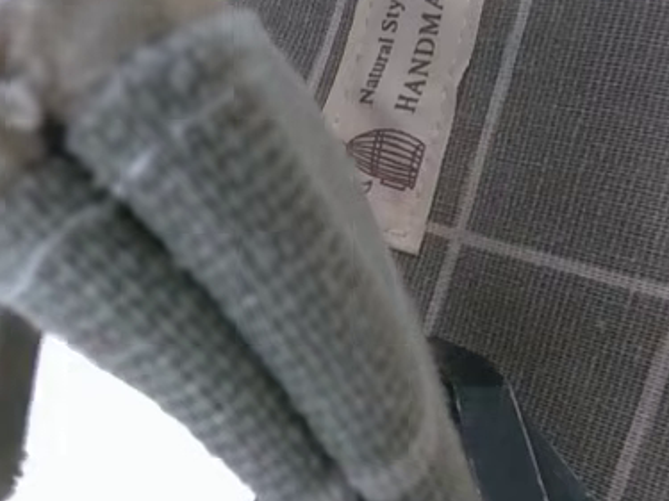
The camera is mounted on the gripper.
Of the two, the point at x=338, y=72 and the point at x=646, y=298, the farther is the point at x=338, y=72.
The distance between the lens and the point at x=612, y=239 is 0.10 meters.
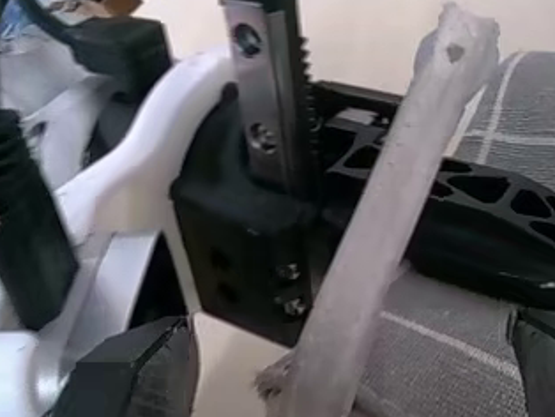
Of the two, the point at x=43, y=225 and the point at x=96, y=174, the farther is the point at x=96, y=174.
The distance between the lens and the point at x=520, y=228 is 0.13 meters.
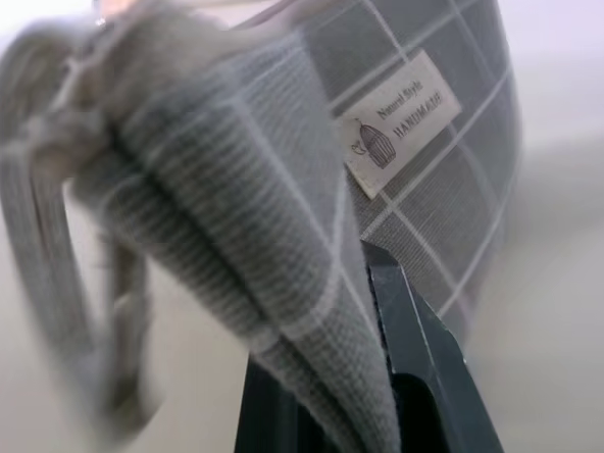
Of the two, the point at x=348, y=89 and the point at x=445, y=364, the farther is the point at x=348, y=89.
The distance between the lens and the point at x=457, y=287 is 0.13 meters.
